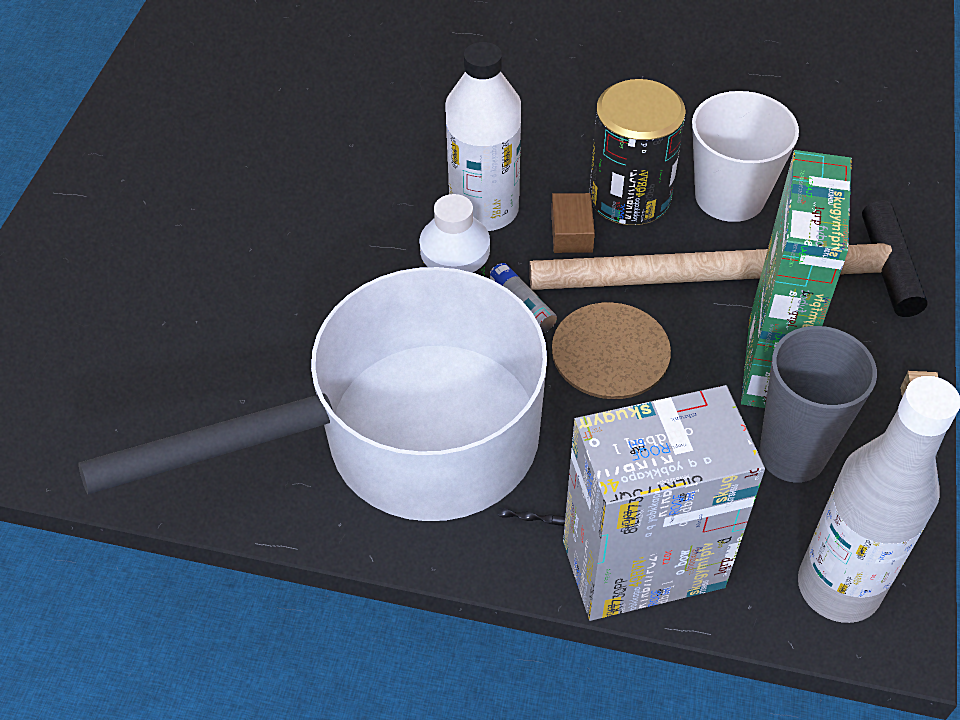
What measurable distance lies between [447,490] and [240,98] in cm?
51.9

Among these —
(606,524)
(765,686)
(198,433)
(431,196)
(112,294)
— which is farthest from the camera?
(765,686)

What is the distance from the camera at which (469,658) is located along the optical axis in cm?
173.7

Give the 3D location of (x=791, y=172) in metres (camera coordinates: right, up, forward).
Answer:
(0.220, 0.132, 0.857)

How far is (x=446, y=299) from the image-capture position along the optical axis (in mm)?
951

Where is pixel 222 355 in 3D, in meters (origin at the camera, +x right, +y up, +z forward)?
(-0.212, 0.004, 0.998)

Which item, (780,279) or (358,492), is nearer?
(780,279)

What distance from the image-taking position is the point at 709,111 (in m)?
1.062

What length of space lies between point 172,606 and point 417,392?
97.5 cm

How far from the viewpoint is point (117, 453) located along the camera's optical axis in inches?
31.47

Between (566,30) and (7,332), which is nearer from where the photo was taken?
(7,332)

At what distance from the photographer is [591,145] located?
1.144m

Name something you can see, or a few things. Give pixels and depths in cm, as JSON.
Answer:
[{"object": "pot", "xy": [398, 392], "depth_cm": 96.9}, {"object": "can", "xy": [635, 151], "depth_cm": 100.6}]

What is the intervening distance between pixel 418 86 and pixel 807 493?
0.558m

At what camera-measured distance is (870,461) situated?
0.735 meters

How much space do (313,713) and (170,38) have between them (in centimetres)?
93.8

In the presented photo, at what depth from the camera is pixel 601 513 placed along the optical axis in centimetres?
74.2

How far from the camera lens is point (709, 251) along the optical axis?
3.484ft
